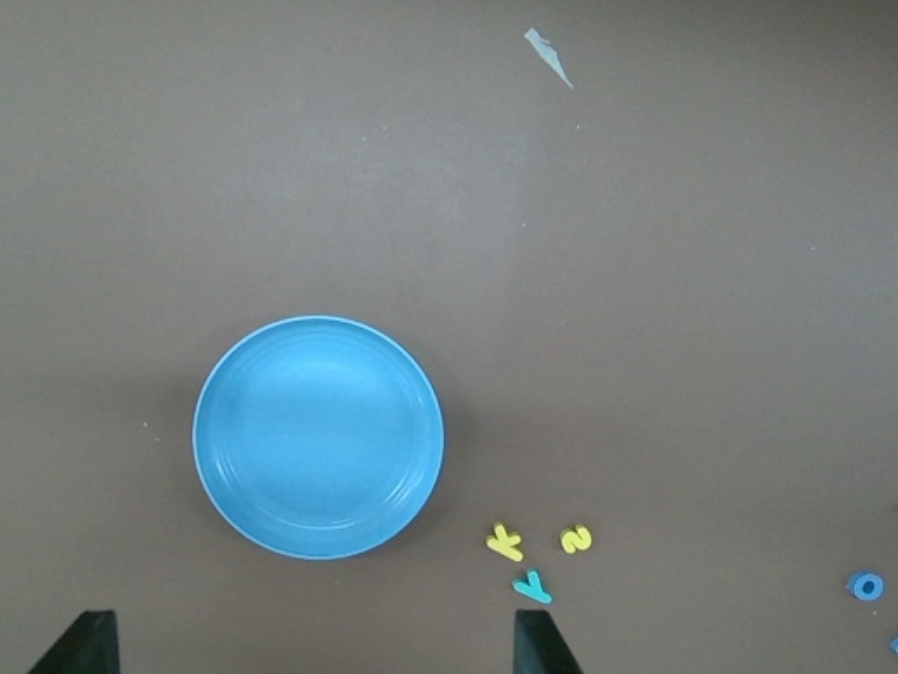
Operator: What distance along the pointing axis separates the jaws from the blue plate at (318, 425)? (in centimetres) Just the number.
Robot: 38.6
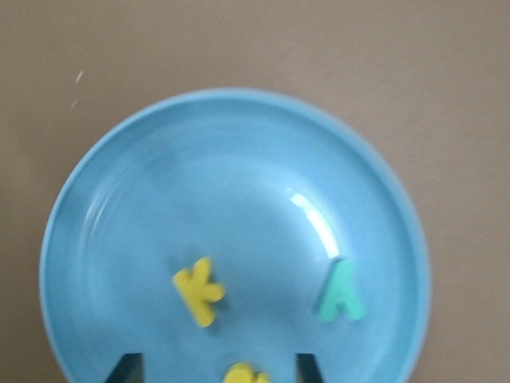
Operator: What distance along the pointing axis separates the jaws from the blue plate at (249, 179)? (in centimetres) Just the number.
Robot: 6.9
